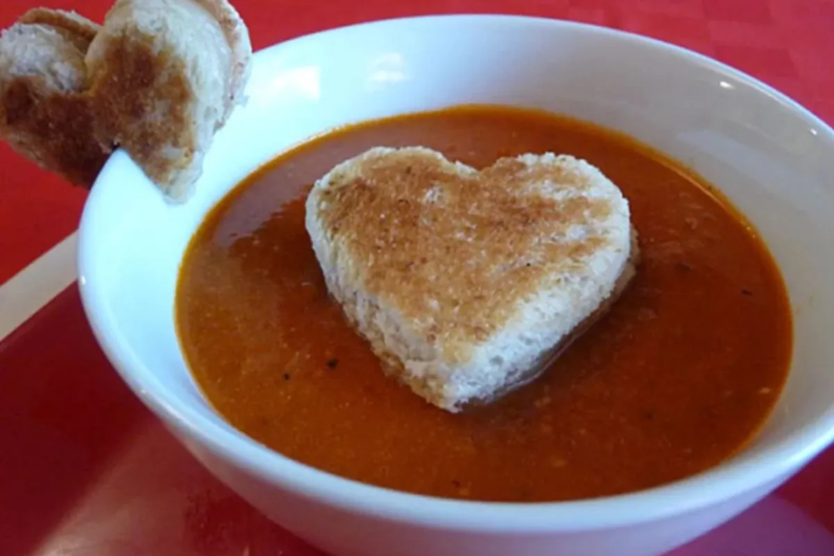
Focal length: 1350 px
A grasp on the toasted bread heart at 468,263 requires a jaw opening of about 63 millimeters.
